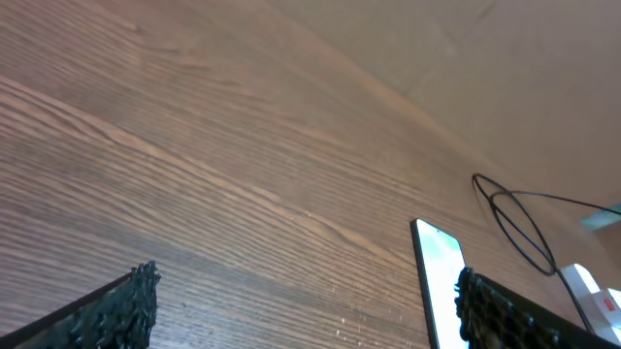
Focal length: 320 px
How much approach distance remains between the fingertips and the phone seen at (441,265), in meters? 0.185 meters
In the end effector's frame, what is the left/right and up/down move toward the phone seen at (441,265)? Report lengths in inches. right: 5.4 inches; down: 6.3 inches
